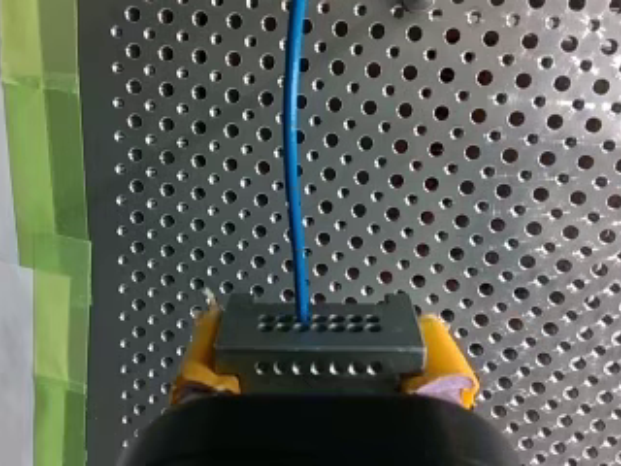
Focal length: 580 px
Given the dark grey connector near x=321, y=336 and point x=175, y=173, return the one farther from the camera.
point x=175, y=173

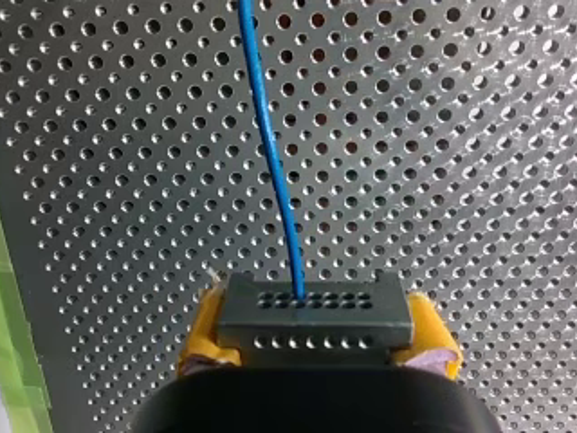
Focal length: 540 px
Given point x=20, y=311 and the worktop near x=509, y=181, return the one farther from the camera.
point x=20, y=311

